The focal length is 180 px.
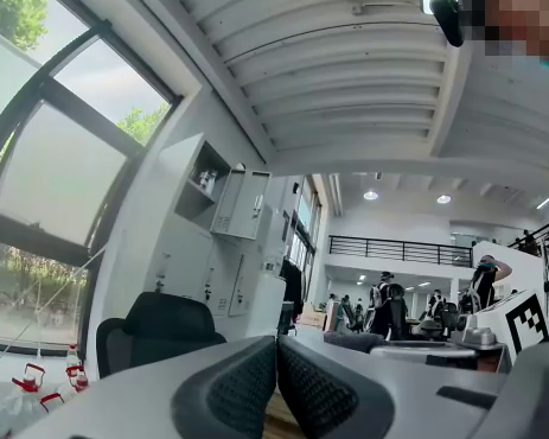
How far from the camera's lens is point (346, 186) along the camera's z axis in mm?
6352

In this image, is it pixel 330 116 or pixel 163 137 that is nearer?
pixel 163 137

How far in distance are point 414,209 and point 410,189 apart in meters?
0.760

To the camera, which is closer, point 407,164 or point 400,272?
point 407,164

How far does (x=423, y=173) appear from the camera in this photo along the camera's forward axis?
69.91 inches

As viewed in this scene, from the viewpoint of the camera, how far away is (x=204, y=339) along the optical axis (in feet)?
2.102

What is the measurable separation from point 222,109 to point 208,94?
0.234 meters

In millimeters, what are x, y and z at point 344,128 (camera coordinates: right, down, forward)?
(786, -1060, 1931)

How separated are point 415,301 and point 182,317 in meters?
7.841

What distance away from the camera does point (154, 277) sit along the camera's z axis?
64.7 cm

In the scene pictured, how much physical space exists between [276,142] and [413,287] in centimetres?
706.8

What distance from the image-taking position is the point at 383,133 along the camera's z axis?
182.0cm

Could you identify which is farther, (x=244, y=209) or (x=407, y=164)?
(x=407, y=164)

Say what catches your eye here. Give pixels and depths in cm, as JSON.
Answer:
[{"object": "chair", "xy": [152, 325], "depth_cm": 52.7}]

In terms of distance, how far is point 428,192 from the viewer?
5.511m

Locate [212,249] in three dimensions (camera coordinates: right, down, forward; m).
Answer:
(-0.349, 0.165, 0.974)

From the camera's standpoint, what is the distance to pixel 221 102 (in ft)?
5.408

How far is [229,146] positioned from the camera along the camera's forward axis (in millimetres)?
1807
